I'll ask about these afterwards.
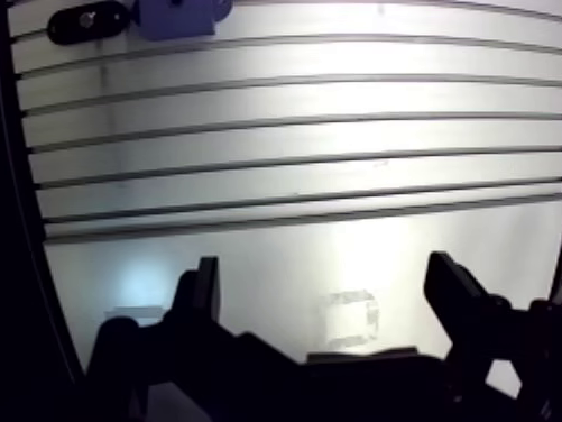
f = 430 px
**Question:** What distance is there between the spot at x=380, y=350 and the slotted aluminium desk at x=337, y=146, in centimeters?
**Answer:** 32.8

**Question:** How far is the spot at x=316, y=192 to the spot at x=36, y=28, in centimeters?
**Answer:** 42.0

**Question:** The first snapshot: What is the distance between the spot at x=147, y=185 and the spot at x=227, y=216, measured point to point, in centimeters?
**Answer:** 10.9

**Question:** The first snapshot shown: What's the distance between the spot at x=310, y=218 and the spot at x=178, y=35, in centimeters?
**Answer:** 28.0

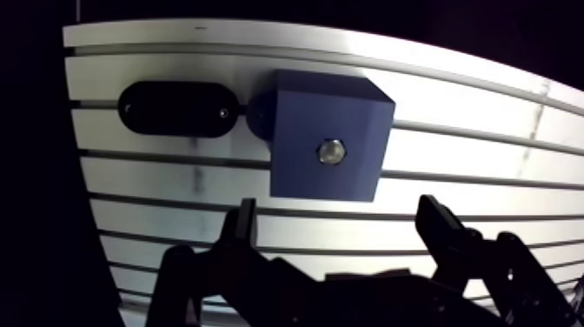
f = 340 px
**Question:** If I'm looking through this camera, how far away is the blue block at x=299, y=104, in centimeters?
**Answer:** 19.7

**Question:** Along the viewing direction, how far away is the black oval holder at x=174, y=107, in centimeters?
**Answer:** 25.5

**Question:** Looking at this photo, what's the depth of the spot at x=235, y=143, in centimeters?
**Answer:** 28.6

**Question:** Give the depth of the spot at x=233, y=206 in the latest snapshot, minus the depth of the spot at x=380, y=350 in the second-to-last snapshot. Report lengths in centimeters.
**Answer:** -31.6

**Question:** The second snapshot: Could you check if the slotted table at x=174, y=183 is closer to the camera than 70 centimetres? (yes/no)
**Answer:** yes

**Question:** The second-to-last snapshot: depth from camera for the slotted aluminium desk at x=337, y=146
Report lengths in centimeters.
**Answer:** 53.3

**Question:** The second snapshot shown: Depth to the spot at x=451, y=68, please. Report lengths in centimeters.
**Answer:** 25.2

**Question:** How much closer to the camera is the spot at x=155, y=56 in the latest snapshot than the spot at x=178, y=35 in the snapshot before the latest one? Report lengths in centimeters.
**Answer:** 16.2

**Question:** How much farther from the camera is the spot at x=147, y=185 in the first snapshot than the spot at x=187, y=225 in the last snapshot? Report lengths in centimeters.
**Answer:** 19.7

